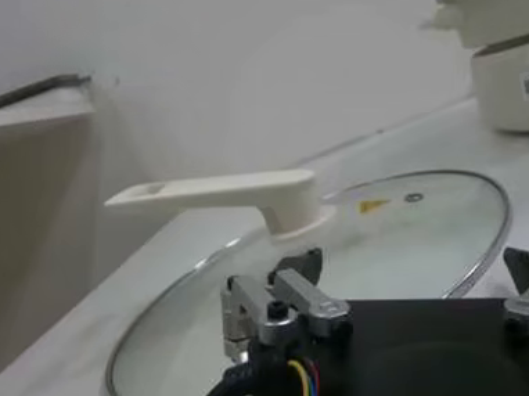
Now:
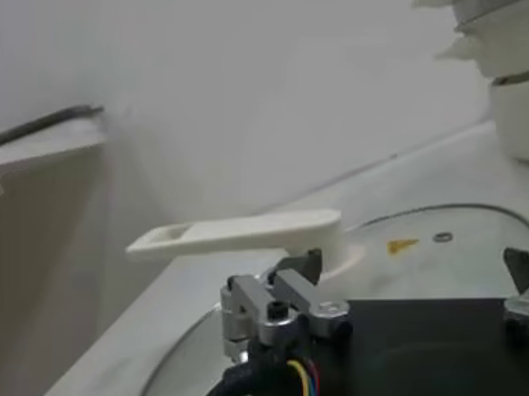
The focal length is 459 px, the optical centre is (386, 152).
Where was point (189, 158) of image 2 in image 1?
[176, 128]
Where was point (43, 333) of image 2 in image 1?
[33, 298]
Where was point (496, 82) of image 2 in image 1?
[476, 53]
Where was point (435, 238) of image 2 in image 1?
[406, 198]
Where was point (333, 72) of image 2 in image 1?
[320, 45]
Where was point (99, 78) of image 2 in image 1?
[86, 46]
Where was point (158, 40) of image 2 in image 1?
[145, 9]
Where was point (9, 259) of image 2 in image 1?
out of view
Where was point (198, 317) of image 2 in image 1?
[179, 276]
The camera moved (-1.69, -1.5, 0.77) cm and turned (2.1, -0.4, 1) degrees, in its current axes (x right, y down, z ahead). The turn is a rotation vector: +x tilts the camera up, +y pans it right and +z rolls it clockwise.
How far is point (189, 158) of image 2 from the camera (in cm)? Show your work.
Same point in image 1: (176, 128)
Lens distortion: small
With the camera's turn undone = (176, 128) rotated by (-2.1, 0.4, -1) degrees = (180, 149)
Parallax in x = 180 - 189 = -9 px, too small to triangulate
Depth ≈ 72.3 cm
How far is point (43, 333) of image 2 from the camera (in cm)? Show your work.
Same point in image 1: (33, 298)
Lens distortion: small
With the camera's turn undone = (33, 298) rotated by (-2.1, 0.4, -1) degrees = (36, 322)
Parallax in y = 322 - 333 = -11 px
Pixels from centre = 322 - 152 = 170 px
Depth = (focal length · move down - pixels from centre · move ahead) / parallax = (459 · (-1.5) - 170 · 0.77) / (-11) = (-688.5 - 130.9) / (-11) = -819.4 / (-11) = 74.5 cm
